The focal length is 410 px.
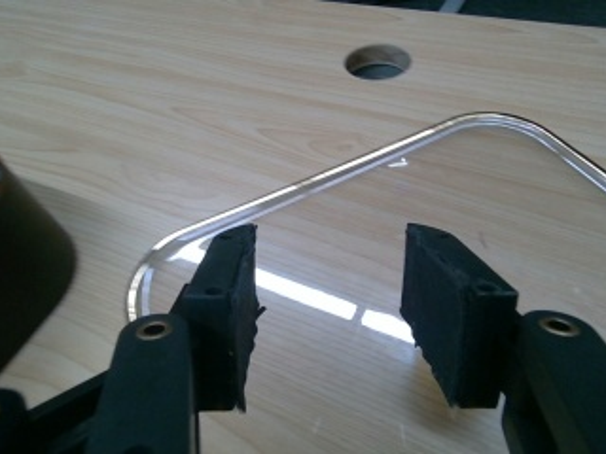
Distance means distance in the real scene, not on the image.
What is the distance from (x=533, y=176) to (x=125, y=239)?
0.23 metres

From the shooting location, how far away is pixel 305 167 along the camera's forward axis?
252 mm

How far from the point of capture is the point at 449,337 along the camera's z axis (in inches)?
3.04

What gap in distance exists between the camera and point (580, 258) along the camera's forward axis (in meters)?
0.20

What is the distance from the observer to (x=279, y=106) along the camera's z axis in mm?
292

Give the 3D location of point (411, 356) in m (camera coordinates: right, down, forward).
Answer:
(0.046, 0.055, 0.176)

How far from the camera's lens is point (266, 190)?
0.24 metres

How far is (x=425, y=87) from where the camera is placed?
28.7 centimetres

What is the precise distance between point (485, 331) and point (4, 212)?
0.19 metres

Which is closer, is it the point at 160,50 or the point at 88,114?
the point at 88,114

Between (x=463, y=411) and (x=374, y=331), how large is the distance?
0.151ft

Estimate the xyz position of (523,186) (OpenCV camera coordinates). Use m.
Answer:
(0.120, -0.022, 0.226)

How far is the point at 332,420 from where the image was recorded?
0.537 ft

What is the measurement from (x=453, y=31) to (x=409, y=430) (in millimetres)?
298

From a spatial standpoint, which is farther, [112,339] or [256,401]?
[112,339]

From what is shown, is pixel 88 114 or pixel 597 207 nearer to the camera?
pixel 597 207

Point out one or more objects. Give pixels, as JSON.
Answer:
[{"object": "clear rounded-square plastic lid", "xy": [500, 129]}]

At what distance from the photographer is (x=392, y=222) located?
220mm
